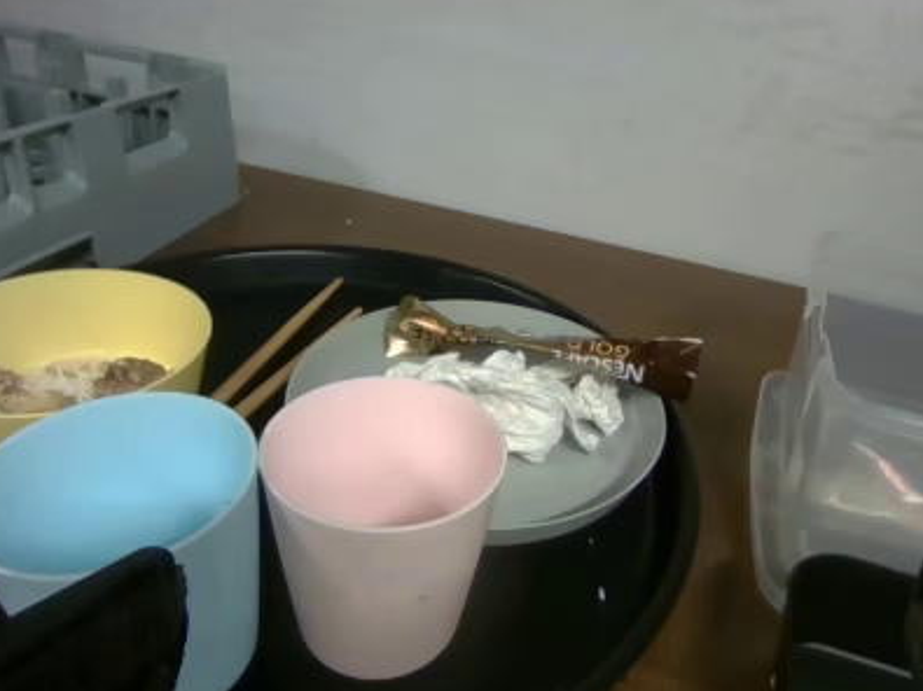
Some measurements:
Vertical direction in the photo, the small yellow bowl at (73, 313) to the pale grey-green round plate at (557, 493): down.
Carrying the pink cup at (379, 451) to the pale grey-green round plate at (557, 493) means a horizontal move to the right in the frame.
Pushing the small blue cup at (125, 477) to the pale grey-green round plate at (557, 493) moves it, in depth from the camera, farther
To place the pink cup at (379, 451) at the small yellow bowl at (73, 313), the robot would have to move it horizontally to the left in the image.
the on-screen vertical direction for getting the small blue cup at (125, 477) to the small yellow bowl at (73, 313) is up
